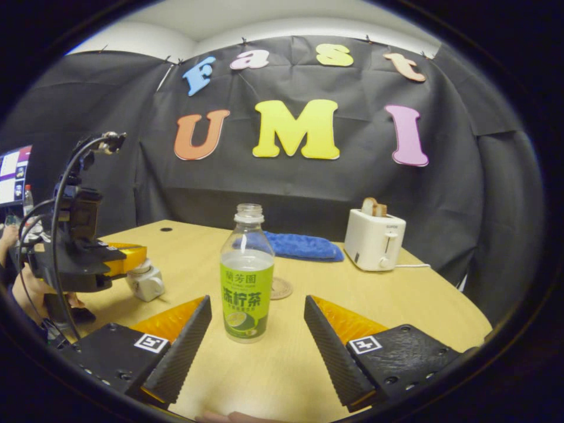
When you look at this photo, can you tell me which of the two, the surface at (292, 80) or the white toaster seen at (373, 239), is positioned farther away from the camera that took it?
the surface at (292, 80)
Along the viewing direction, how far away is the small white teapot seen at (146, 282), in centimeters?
approximately 23.4 centimeters
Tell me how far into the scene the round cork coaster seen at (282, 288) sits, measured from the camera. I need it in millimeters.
approximately 357 millimeters
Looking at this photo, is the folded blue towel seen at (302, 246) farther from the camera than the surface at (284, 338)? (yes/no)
yes
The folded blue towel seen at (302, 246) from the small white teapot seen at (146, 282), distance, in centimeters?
approximately 44.7 centimeters
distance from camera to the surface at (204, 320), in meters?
approximately 0.107 meters
